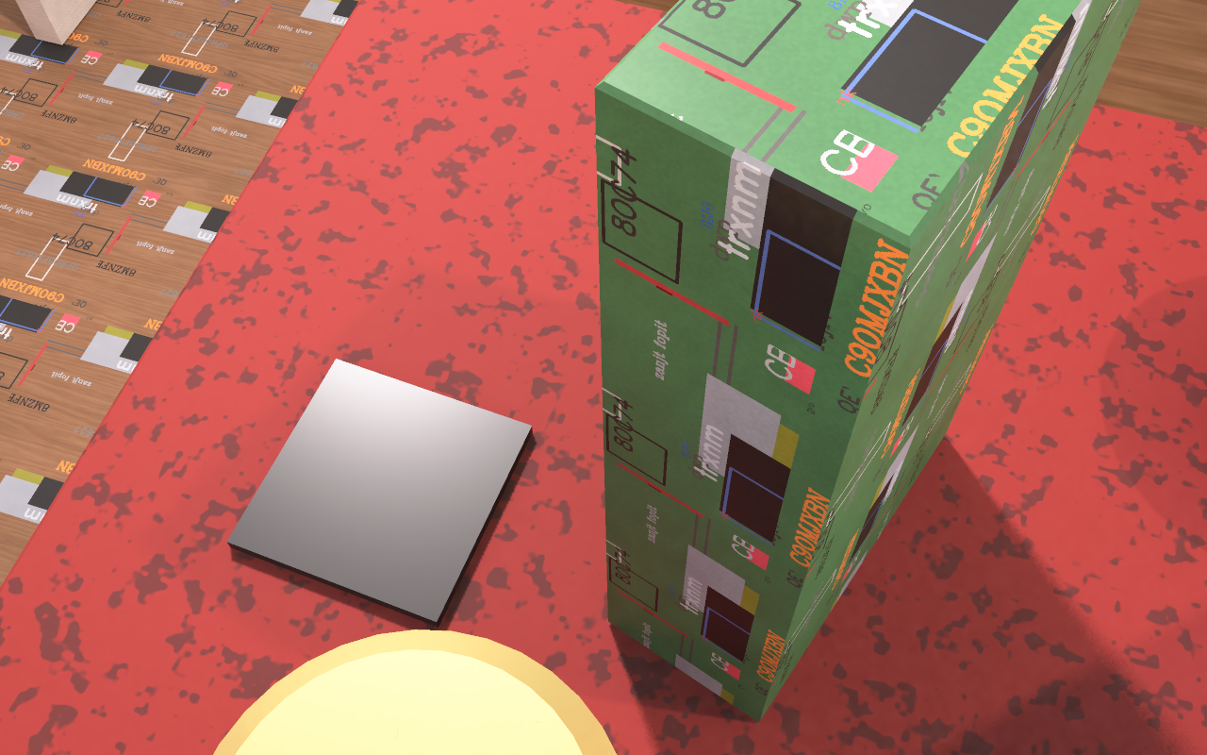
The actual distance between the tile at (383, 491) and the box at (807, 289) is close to 7.1 inches.
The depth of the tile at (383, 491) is 12.1 inches.
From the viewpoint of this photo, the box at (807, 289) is 5.9 inches away.
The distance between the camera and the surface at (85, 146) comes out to 58.6 inches.
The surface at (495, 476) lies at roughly 12.2 inches from the camera.
